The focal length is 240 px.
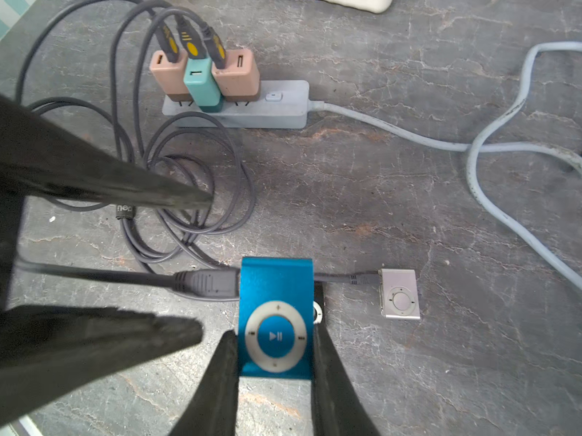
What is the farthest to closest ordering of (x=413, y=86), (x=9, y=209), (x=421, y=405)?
(x=413, y=86) > (x=421, y=405) > (x=9, y=209)

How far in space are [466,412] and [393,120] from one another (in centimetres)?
25.8

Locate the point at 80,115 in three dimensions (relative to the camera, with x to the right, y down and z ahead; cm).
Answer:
(-30.4, -13.8, 32.2)

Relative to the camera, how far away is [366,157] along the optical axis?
273mm

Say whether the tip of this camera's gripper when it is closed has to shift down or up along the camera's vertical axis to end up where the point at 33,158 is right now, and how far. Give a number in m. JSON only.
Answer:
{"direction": "up", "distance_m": 0.062}

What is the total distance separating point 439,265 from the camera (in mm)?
243

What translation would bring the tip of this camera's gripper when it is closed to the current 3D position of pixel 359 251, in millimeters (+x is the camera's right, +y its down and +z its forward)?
(75, -17, 154)

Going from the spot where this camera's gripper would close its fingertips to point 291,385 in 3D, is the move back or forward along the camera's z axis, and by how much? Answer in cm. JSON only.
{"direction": "back", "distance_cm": 2.8}

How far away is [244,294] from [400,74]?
310 millimetres

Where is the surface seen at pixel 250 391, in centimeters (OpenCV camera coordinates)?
(-1.1, 4.3, 6.5)

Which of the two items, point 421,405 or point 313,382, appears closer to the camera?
point 313,382

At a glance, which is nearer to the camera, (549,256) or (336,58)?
(549,256)

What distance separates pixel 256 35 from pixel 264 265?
34.7 cm

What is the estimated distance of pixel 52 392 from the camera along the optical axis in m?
0.059

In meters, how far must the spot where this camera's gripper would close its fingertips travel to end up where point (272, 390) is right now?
0.158

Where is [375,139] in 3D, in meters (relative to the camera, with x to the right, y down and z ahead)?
(0.091, -0.081, 0.277)

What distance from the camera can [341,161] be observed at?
274mm

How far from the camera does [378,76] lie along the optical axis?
11.65 inches

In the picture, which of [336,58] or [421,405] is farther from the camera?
[336,58]

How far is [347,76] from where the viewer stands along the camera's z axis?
30.0 cm

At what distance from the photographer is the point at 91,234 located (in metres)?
0.275

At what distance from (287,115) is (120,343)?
9.54 inches

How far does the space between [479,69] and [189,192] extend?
349mm

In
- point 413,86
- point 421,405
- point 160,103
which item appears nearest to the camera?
point 421,405

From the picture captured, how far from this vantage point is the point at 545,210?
0.248 meters

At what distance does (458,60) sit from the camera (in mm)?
293

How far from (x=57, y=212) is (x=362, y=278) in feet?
1.221
